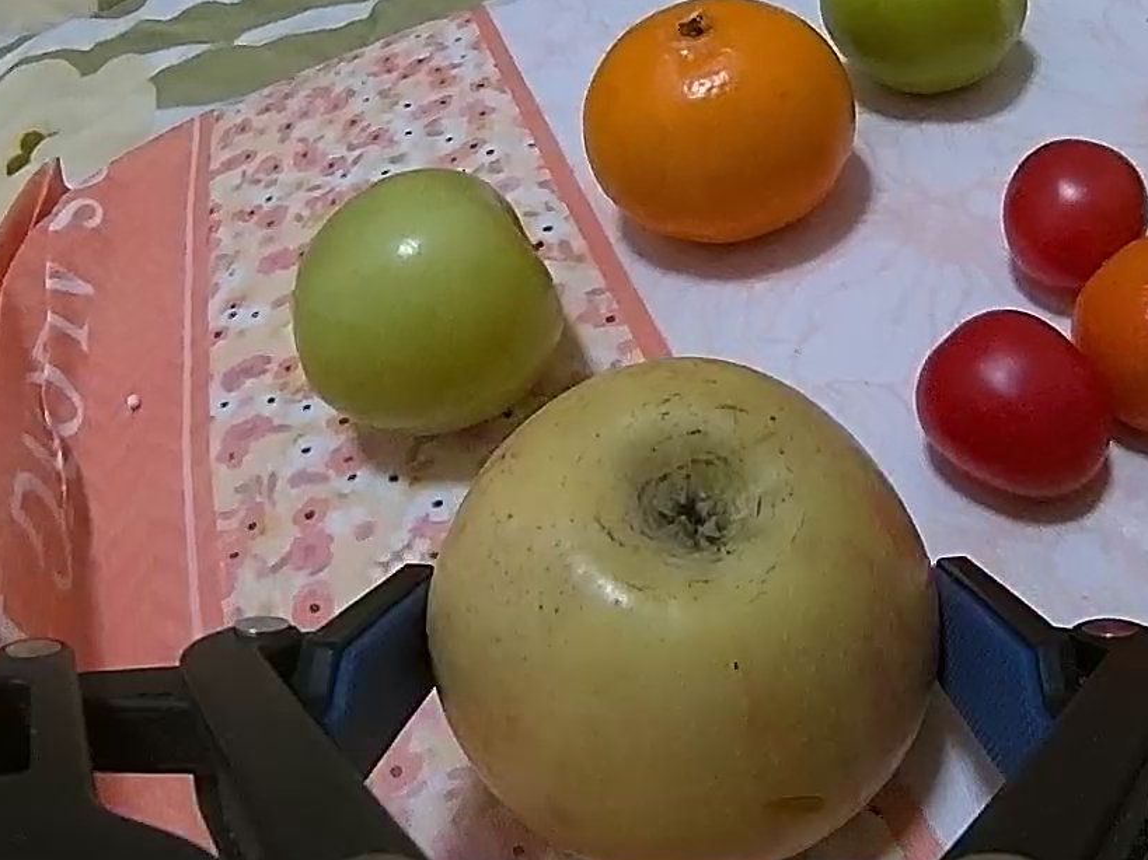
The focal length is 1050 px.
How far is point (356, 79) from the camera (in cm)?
34.1
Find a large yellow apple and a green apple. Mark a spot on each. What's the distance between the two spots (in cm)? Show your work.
Large yellow apple: pixel (684, 612), depth ~ 11.1 cm
Green apple: pixel (925, 0), depth ~ 24.0 cm
Difference in the image plane ~ 12.7 cm
Depth difference = 24.0 - 11.1 = 12.9 cm
Straight-line distance = sqrt(difference in the image plane**2 + depth difference**2) = sqrt(12.7**2 + 12.9**2) = 18.1 cm
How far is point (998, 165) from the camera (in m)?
0.245
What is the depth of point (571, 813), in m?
0.115
